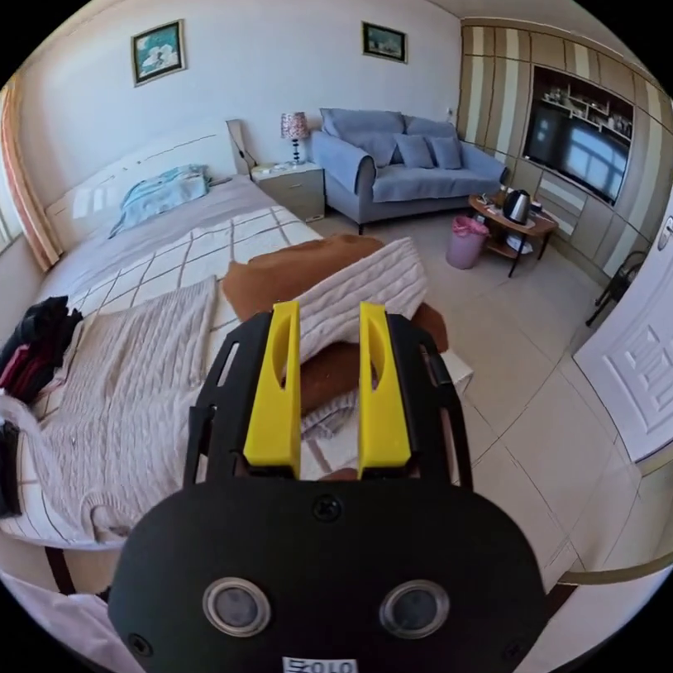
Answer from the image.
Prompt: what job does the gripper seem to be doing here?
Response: sorting or folding clothes

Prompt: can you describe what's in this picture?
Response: a gripper with yellow fingers is held over a bed with knitwear and other clothes on it, in a room with a blue-grey sofa, a tv and a small table with a kettle.

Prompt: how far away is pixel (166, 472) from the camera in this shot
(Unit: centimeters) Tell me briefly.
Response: About 25.8 centimetres.

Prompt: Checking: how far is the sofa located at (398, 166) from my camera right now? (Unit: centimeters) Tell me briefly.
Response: That's 181.3 centimetres.

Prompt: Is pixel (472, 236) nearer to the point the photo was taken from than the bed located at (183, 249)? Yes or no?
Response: No

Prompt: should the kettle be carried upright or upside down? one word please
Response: upright

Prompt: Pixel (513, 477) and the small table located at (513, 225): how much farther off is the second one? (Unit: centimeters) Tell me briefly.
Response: I'd say 50.4 centimetres.

